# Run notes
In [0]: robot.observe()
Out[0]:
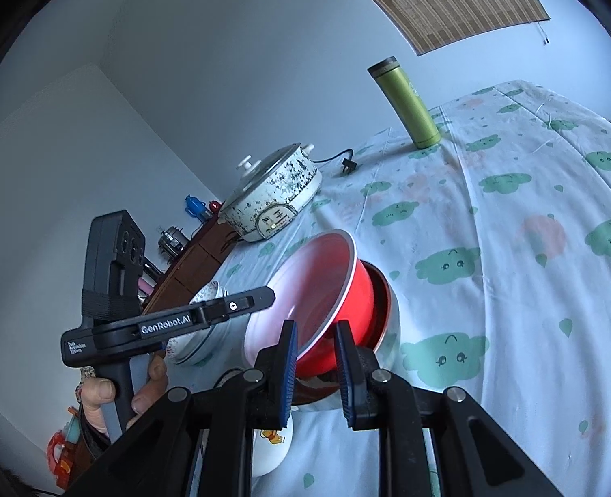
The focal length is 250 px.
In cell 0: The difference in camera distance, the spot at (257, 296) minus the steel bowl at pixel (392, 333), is 6.0 cm.
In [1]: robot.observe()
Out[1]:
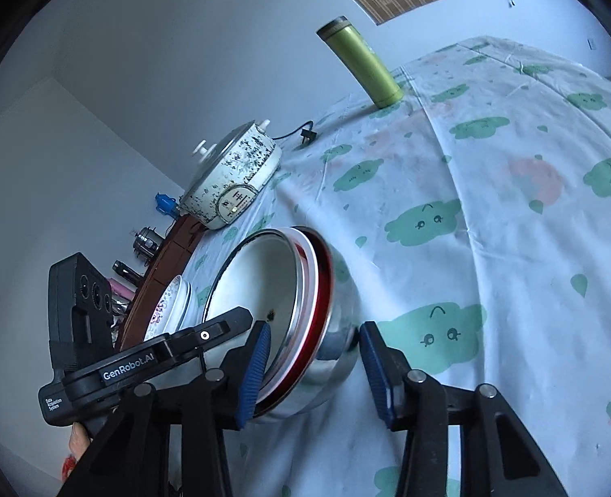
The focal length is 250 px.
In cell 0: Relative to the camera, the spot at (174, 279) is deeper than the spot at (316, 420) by 172.5 cm.
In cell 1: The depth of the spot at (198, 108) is 178.7 cm.
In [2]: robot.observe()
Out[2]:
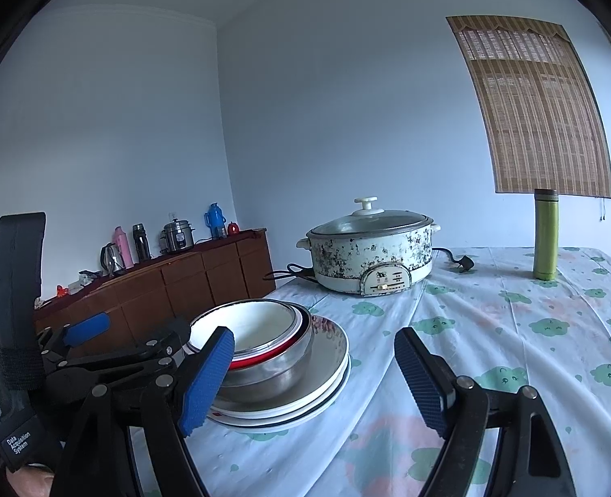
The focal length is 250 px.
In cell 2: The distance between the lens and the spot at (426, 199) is 164.9 cm.
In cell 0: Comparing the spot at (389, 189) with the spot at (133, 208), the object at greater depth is the spot at (133, 208).
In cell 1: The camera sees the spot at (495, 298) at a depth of 10.6 cm.
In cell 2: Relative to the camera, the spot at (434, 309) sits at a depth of 35.2 cm.
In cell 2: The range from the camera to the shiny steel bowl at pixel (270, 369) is 16.9 cm.
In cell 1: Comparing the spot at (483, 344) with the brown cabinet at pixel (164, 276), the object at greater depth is the brown cabinet at pixel (164, 276).
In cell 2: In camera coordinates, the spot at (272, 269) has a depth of 266.5 cm.
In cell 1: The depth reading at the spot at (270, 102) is 168.3 cm.
